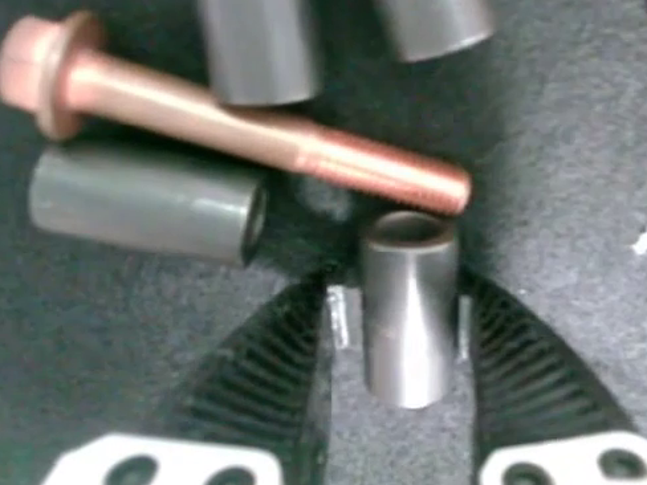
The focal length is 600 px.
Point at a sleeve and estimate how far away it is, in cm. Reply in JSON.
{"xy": [410, 327], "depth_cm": 11.8}
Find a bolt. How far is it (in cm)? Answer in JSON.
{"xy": [232, 123], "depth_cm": 11.9}
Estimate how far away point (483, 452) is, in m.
0.081
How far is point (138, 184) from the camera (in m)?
0.121
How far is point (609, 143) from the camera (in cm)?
13.0
